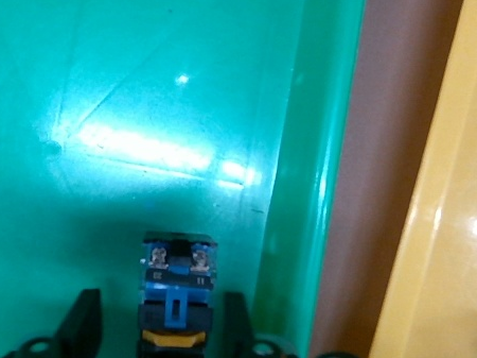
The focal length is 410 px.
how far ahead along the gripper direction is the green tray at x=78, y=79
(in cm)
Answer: roughly 4.1 cm
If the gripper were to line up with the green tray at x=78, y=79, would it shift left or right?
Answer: left
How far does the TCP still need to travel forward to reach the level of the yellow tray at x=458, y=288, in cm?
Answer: roughly 3.5 cm
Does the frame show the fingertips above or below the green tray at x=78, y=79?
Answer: below
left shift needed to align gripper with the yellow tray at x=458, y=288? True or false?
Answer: false
